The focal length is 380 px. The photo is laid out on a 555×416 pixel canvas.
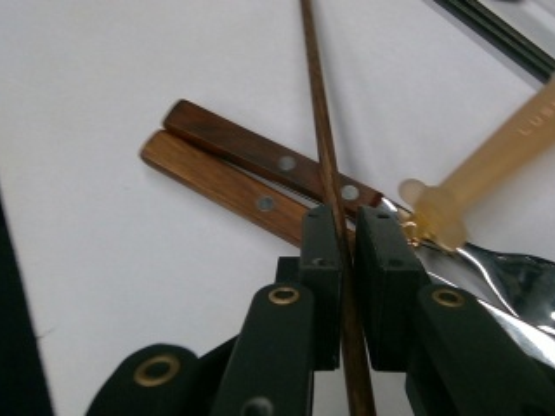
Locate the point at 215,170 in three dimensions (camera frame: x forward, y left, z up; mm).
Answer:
(146, 23, 14)

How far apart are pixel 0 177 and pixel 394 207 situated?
0.18 meters

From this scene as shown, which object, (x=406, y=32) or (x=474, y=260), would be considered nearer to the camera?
(x=474, y=260)

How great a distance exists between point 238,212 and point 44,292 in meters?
0.08

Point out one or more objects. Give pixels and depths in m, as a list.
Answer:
- thin brown chopstick [321, 96]: 0.154 m
- pale beige handle [517, 130]: 0.134 m

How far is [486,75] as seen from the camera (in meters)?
0.15

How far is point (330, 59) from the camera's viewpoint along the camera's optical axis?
0.17 metres

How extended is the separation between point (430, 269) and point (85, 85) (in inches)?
7.23

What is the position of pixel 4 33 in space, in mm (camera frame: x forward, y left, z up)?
(227, 155, 100)

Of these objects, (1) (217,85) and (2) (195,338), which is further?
(1) (217,85)

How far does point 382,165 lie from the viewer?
0.469ft

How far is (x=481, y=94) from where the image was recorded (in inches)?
5.73

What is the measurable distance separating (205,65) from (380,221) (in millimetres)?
132

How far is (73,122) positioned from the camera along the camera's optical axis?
187mm

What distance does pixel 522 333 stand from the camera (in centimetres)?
9.1

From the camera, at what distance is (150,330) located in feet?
0.45

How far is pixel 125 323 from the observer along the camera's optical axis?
0.464 ft
